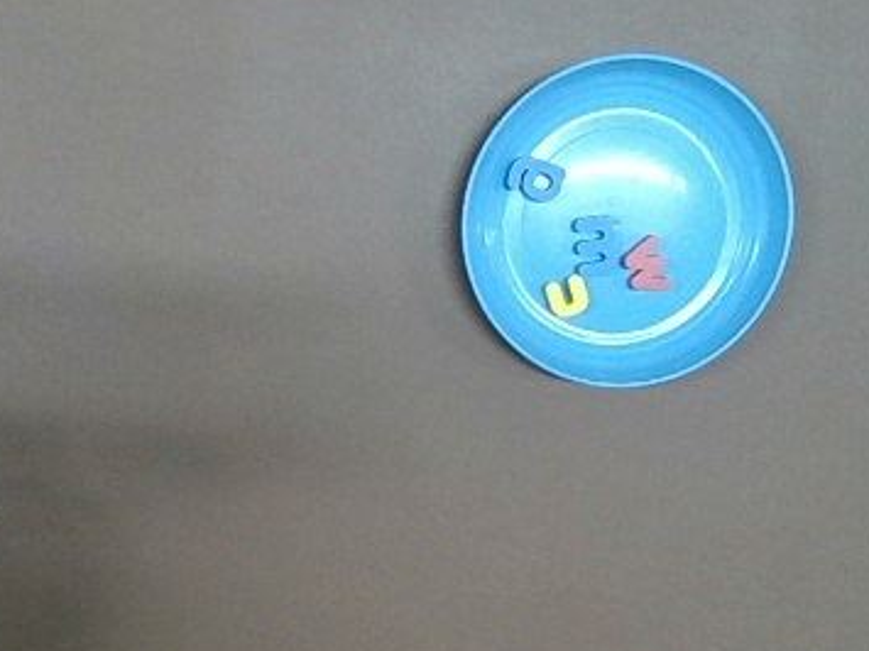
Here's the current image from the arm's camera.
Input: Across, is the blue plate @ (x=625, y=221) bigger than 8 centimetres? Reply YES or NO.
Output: YES
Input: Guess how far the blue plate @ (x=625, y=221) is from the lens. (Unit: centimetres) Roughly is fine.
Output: 58 centimetres
